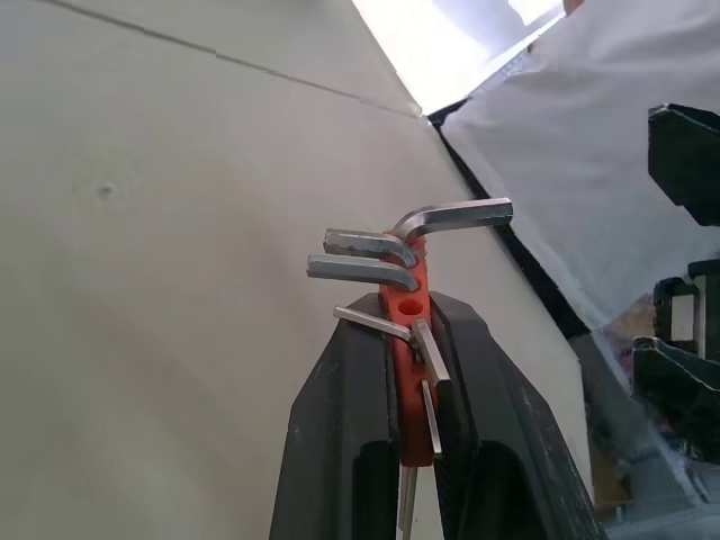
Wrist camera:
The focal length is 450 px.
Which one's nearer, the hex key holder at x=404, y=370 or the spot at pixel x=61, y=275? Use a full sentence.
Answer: In the comparison between the hex key holder at x=404, y=370 and the spot at pixel x=61, y=275, the closer to the camera is the hex key holder at x=404, y=370.
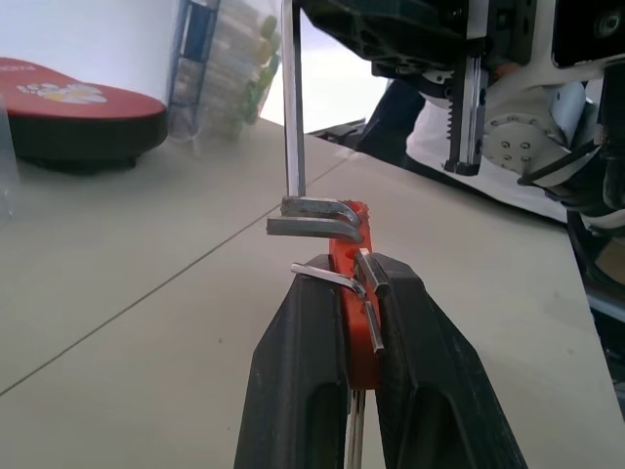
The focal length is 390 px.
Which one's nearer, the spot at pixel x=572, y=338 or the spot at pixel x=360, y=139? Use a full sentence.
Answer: In the comparison between the spot at pixel x=572, y=338 and the spot at pixel x=360, y=139, the closer to the camera is the spot at pixel x=572, y=338.
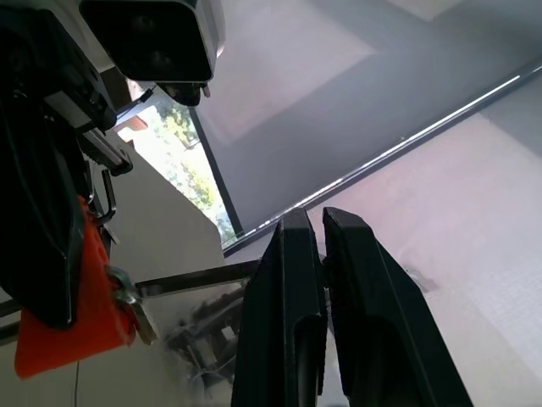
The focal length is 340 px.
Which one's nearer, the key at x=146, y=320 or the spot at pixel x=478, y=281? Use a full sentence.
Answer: In the comparison between the key at x=146, y=320 and the spot at pixel x=478, y=281, the closer to the camera is the key at x=146, y=320.
